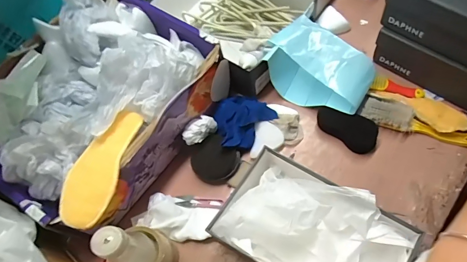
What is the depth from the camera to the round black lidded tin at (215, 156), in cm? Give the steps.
Edge pixels: (194, 145), (231, 177)
Real size across the line of sight ≈ 9.6 cm
Size in pixels = √((231 − 194)² + (177 − 145)²) = 49 px
Focal length ≈ 330 px
Depth = focal length × real size / size in pixels = 330 × 9.6 / 49 = 64.7 cm
